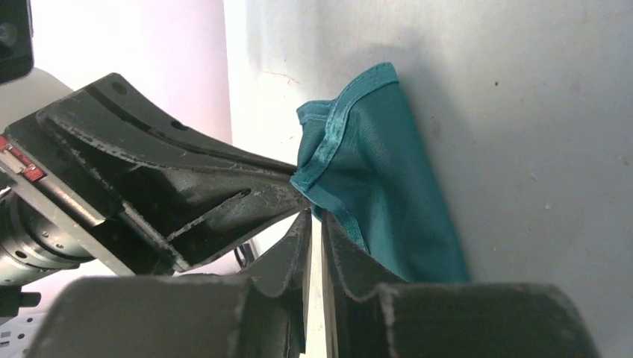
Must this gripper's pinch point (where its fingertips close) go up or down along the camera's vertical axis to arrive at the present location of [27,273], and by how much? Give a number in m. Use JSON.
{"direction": "down", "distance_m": 0.037}

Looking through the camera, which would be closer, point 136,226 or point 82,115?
point 82,115

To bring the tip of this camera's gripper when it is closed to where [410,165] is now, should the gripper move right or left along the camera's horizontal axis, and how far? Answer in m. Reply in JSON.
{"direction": "right", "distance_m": 0.034}

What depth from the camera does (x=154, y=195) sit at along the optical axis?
162 millimetres

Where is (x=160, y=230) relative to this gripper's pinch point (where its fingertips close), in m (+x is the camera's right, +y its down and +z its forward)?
(-0.077, 0.009, 0.010)

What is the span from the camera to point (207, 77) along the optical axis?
2.135ft

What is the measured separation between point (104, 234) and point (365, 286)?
0.452 feet

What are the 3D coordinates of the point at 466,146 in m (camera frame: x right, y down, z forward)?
(0.049, -0.011, 0.107)

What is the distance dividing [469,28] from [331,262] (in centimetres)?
8.3

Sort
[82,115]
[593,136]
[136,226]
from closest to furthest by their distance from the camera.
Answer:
[593,136], [82,115], [136,226]

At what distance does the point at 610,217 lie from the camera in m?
0.072

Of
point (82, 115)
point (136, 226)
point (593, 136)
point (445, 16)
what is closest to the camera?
point (593, 136)

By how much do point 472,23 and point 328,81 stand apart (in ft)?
0.359

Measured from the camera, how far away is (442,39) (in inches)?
4.34

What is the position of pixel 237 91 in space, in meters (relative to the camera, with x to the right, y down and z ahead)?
(-0.134, -0.143, 0.524)

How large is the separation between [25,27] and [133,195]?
8.9 cm

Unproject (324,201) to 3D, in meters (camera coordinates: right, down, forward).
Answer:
(0.002, 0.010, 0.142)

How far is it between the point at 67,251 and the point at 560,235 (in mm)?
213

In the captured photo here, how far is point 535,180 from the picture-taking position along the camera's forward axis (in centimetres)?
8.6

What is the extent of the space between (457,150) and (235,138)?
1.771 ft

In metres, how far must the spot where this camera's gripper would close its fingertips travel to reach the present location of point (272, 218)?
0.033

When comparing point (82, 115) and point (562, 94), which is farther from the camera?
point (82, 115)

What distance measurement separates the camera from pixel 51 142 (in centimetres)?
13.2

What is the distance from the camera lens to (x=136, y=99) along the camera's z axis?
6.46 inches

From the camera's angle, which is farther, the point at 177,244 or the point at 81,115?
the point at 177,244

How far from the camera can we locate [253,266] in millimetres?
85

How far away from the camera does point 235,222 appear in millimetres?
173
